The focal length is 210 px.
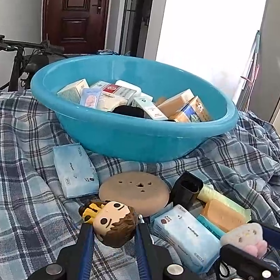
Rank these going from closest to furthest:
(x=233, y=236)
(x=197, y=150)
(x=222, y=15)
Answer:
(x=233, y=236), (x=197, y=150), (x=222, y=15)

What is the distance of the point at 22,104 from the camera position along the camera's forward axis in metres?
0.381

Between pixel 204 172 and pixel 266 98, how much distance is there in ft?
5.637

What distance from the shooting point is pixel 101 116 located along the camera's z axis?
0.213 m

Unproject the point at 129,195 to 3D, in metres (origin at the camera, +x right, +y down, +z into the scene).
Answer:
(-0.011, 0.061, 0.227)

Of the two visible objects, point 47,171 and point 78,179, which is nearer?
point 78,179

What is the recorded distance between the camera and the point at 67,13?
3.314m

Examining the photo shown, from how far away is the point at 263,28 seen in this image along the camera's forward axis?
1508mm

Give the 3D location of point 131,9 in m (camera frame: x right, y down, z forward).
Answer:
(-0.055, -1.764, 2.446)

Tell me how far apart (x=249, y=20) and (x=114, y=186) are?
6.513ft

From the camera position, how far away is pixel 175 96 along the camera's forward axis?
14.78 inches

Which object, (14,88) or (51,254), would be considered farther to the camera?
(14,88)

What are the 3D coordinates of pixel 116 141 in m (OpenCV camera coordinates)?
(-0.028, 0.002, 0.260)

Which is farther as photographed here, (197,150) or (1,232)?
(197,150)

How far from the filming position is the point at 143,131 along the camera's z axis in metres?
0.214

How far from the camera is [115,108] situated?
342 mm

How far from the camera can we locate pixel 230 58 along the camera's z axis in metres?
1.703

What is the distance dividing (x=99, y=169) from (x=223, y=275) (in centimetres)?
20.6

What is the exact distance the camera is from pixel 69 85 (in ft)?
1.236

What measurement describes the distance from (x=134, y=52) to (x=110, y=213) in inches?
106.42

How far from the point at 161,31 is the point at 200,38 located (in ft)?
1.097

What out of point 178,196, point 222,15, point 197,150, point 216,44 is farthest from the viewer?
point 216,44

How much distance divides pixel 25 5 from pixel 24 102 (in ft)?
8.611
